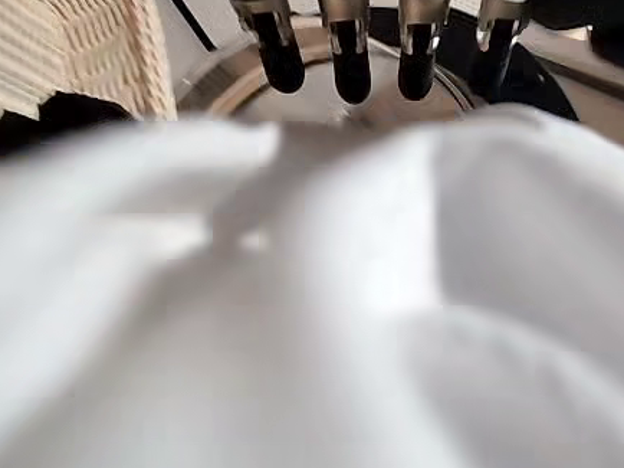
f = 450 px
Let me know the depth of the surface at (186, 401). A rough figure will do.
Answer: 67 mm
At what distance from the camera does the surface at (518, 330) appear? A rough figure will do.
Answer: 70 mm
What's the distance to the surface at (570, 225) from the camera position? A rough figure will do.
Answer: 76 mm
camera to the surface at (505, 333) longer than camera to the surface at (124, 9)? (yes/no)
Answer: no
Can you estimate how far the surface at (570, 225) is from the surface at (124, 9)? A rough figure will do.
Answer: 348 mm
